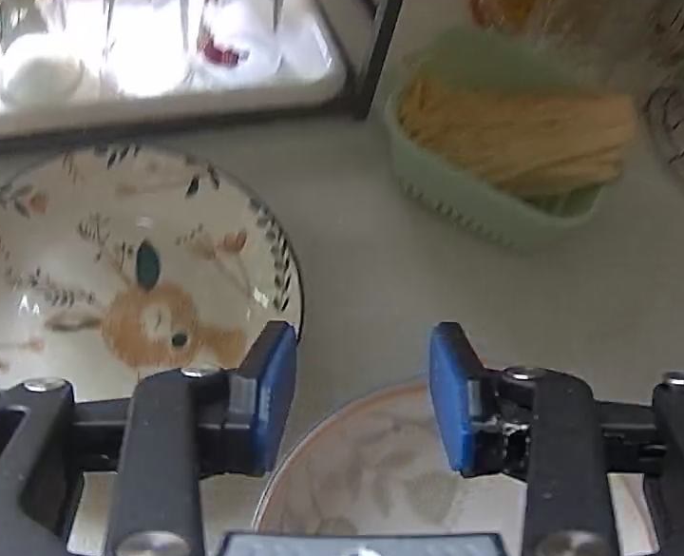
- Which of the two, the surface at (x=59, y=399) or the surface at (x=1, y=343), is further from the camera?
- the surface at (x=1, y=343)
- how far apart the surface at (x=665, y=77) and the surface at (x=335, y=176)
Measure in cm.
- approximately 34.4 centimeters
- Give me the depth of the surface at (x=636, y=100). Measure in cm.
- approximately 55.7 centimeters
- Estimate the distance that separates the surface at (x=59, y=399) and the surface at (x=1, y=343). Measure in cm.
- approximately 27.2 centimeters
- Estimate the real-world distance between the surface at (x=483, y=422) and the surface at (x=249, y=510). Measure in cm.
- approximately 24.4 centimeters
